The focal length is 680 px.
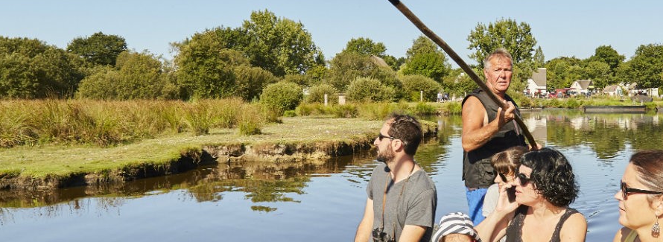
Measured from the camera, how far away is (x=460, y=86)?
2672 inches

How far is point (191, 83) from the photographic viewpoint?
4533 centimetres

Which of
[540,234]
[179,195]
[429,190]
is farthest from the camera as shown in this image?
[179,195]

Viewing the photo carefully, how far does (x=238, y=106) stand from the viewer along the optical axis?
23911 mm

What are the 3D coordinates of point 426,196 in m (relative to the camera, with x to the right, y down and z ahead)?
(0.58, 0.46, 4.07)

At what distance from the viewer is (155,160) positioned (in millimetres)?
14925

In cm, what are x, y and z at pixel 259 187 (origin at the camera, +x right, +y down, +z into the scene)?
(-130, 127, 1358)

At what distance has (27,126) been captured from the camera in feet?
56.6

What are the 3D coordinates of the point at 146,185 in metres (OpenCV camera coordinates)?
(-3.42, 1.22, 13.90)

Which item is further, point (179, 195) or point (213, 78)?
point (213, 78)

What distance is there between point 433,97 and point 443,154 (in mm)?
42014

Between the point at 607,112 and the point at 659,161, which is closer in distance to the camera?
the point at 659,161

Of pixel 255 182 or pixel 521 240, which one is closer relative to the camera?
pixel 521 240

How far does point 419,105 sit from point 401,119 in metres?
44.1

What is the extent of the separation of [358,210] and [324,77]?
48577mm

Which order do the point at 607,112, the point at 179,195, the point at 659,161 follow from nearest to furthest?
1. the point at 659,161
2. the point at 179,195
3. the point at 607,112

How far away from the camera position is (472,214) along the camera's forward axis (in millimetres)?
4711

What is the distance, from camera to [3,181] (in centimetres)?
1295

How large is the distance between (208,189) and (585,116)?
42.4 m

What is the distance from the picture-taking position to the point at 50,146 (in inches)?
674

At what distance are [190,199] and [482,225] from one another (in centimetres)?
913

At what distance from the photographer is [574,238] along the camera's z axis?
287 cm

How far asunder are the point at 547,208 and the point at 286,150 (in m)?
14.8
